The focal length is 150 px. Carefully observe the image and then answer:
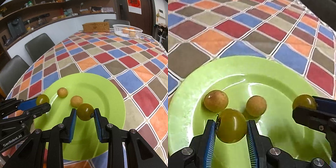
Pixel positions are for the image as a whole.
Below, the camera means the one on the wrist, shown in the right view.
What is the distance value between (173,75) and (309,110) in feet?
0.635

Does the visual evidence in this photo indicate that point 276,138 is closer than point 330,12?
Yes

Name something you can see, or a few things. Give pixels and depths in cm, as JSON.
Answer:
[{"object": "green tomato", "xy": [232, 125], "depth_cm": 10.5}, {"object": "green plate", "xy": [280, 77], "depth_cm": 23.2}, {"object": "checkered cloth", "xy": [184, 32], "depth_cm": 28.1}]

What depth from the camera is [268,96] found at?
0.214m

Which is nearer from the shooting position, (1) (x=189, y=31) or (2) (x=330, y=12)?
(1) (x=189, y=31)

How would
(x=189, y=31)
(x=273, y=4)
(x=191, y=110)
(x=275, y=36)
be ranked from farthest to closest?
(x=273, y=4) > (x=275, y=36) > (x=189, y=31) > (x=191, y=110)

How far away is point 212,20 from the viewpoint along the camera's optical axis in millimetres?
336

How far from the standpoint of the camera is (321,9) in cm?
59.2

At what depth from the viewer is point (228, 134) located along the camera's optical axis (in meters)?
0.104

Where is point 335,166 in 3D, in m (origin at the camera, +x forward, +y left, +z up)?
(0.167, -0.128, -0.118)

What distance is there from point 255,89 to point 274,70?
4.9cm

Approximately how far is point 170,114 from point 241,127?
8.9cm

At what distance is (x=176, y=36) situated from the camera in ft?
0.876

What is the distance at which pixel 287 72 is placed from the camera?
24.0 cm

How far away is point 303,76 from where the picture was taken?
10.72 inches

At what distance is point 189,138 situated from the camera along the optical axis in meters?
0.139

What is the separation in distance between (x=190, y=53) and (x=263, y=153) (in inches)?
8.70

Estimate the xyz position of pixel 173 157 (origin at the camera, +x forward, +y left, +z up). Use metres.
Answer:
(0.065, 0.042, -0.041)
